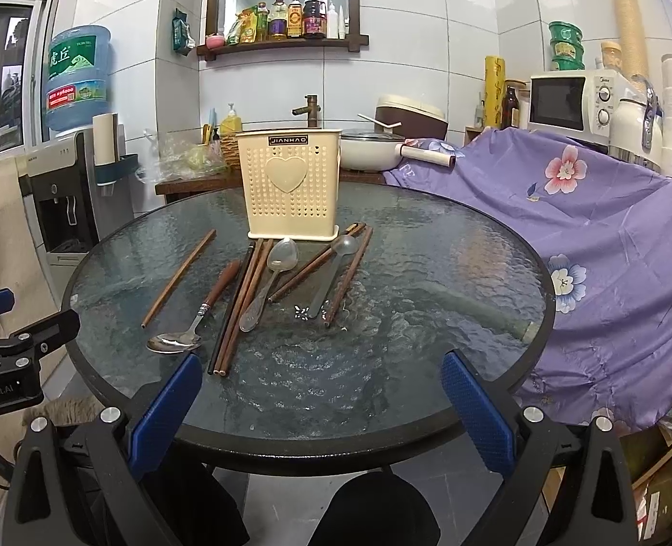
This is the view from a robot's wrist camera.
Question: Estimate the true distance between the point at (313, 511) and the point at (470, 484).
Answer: 18.7 in.

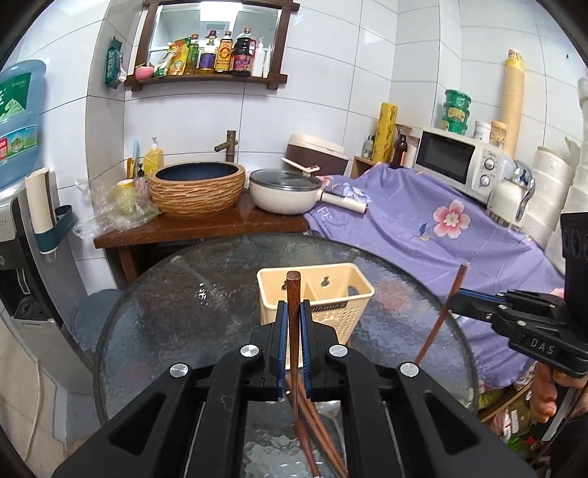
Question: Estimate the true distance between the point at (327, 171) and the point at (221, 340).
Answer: 34.6 in.

